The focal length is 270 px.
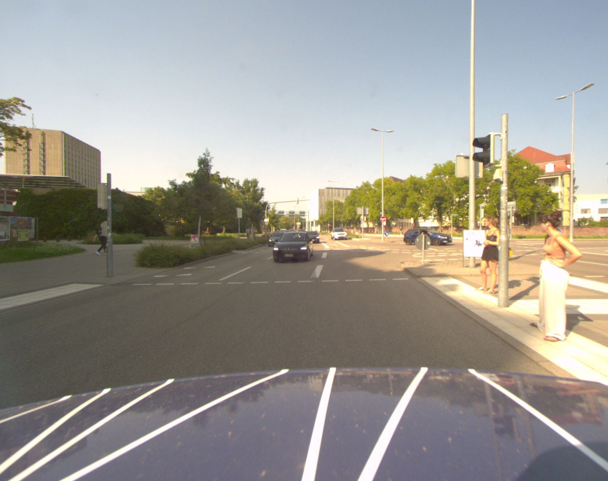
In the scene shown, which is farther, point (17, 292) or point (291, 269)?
point (291, 269)

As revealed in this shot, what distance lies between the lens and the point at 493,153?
434 cm

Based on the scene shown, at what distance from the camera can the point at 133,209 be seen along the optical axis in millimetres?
36525

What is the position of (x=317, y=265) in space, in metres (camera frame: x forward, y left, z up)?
(12.52, -0.69, -1.12)

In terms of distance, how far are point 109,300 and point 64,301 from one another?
1.04m

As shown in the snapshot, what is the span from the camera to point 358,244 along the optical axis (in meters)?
27.6

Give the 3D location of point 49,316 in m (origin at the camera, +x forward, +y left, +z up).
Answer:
(6.31, 5.21, -1.56)

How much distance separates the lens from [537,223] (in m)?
61.4

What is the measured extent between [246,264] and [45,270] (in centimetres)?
751

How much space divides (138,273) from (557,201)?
71.0 meters

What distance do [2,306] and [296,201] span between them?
31.4 metres

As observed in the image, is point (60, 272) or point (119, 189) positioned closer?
point (60, 272)

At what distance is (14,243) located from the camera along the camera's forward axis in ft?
55.5

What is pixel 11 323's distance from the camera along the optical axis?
5947 mm

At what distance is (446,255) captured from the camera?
14.6 m

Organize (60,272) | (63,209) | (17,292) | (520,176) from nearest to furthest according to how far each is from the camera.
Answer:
(17,292)
(60,272)
(63,209)
(520,176)

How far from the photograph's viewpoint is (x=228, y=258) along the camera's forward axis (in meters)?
17.0

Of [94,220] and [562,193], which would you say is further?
[562,193]

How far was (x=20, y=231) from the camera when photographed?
1649 cm

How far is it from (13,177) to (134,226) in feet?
97.5

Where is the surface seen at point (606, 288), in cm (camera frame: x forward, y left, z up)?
(610, -776, -124)

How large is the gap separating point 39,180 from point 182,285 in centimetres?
6229

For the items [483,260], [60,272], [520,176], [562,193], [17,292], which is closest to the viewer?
[483,260]
